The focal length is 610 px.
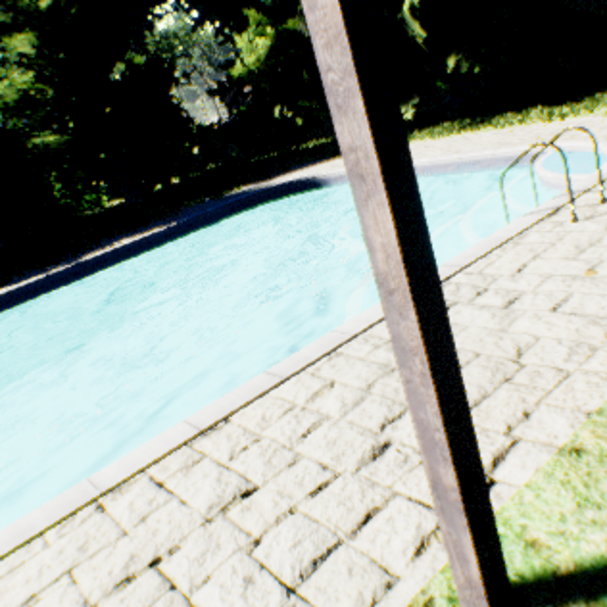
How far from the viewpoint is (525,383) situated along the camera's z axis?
4199 mm

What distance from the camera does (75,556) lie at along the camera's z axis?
3800mm

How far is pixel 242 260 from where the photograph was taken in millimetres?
16637

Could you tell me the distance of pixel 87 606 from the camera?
3363mm

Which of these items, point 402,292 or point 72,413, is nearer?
point 402,292

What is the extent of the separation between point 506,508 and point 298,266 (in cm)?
1324

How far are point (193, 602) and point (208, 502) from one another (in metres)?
0.81

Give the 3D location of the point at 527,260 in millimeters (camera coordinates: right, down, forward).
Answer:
(2276, -450, 6302)

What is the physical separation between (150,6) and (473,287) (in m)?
34.8

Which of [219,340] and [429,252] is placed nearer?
[429,252]

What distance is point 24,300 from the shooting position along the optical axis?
13.3 meters

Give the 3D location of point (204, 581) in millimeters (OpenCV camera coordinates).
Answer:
(-524, 1455, 3293)

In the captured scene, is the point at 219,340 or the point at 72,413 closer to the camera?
the point at 72,413

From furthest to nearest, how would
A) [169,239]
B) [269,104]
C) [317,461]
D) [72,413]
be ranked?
[269,104] > [169,239] > [72,413] > [317,461]

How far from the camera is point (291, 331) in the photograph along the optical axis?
489 inches

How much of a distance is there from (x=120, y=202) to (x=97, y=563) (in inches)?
916

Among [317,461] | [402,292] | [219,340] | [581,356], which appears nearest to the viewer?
[402,292]

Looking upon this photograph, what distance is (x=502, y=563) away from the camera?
2.60 m

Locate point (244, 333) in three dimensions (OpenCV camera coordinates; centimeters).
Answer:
(-126, 62, 1313)

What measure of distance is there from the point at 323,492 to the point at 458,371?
66.9 inches

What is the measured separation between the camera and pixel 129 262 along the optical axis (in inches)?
579

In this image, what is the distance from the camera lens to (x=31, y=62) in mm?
20196

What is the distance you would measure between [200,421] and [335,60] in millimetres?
3553
